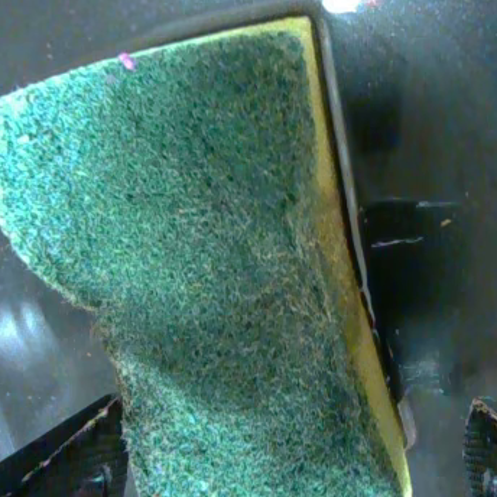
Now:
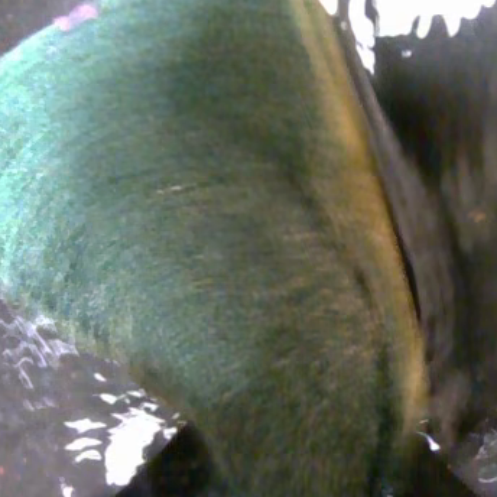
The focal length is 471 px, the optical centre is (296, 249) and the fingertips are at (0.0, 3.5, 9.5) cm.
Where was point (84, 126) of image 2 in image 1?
[111, 151]
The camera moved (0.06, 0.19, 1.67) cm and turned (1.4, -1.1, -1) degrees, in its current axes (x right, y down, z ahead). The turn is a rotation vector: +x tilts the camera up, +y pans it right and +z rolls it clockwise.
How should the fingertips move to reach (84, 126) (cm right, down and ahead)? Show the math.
Match in image 1: (111, 151)
Lens distortion: small
With the camera's turn undone = (111, 151) rotated by (-1.4, 1.1, 1) degrees = (124, 161)
Shift in x = 124 - 84 = 40 px
Pixels from centre = 124 - 296 = -172 px
Depth = (focal length · move right - pixels from centre · move ahead) / shift = (471 · 0.06 - (-172) · 1.67) / 40 = (28.26 - (-287.24)) / 40 = 315.5 / 40 = 7.9 cm
Right of the camera = (x - centre x) · depth / focal length = (84 - 296) · 7.9 / 471 = -3.6 cm
Down from the camera = (y - centre y) · depth / focal length = (126 - 249) · 7.9 / 471 = -2.1 cm
From the fingertips = (right, down, depth) - fingertips = (-3.6, -2.1, 7.9) - (0.0, 3.5, 9.5) = (-3.6, -5.6, -1.6) cm
Between the fingers? no
